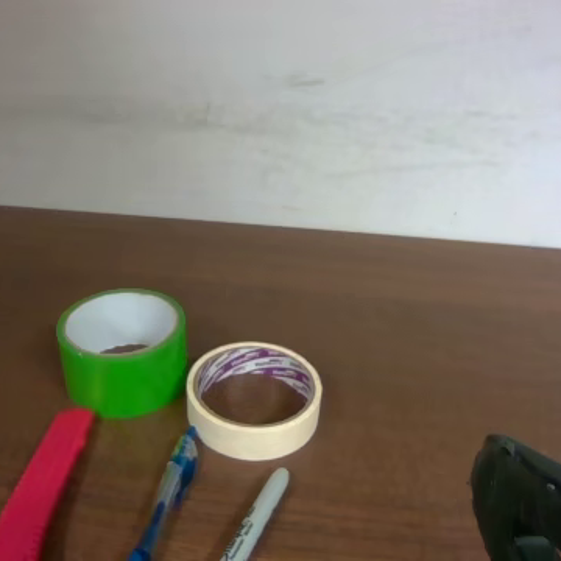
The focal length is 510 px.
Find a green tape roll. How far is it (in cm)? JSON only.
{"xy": [123, 321], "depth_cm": 40.1}
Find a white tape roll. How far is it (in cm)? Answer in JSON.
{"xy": [240, 441], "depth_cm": 30.5}
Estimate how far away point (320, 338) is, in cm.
42.4
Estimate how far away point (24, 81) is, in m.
0.61
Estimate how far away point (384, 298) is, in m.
0.48
